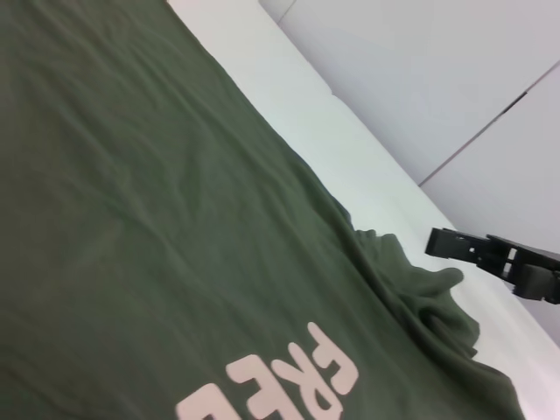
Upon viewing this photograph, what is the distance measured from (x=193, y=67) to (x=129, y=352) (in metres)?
0.354

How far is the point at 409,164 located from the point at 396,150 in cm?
3.4

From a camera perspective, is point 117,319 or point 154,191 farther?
point 154,191

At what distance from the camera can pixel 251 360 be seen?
29.4cm

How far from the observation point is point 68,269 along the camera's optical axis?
0.252 metres

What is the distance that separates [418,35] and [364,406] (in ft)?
2.250

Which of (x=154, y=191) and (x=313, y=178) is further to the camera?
(x=313, y=178)

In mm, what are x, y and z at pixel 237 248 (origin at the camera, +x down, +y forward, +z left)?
(23, 361, 25)

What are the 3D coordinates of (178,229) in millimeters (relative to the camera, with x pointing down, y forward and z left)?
(10, 331, 59)

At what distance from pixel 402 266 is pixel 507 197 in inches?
14.76

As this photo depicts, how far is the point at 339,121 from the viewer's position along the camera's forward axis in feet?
2.575

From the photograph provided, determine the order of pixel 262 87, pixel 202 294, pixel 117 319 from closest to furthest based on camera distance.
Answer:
pixel 117 319 → pixel 202 294 → pixel 262 87

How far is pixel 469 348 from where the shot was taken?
46.3cm

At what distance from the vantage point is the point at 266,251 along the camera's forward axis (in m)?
0.383

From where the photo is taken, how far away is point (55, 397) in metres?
0.203

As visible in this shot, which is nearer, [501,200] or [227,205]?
[227,205]

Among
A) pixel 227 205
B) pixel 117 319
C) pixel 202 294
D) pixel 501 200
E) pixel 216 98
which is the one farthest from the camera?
pixel 501 200

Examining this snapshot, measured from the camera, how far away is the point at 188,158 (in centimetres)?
39.9

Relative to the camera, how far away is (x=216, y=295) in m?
0.312

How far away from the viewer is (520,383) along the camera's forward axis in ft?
1.804

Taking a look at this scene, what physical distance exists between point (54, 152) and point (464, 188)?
0.693 metres

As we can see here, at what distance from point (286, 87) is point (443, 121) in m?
0.289

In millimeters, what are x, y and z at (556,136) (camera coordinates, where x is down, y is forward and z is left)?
(-112, 778, -407)
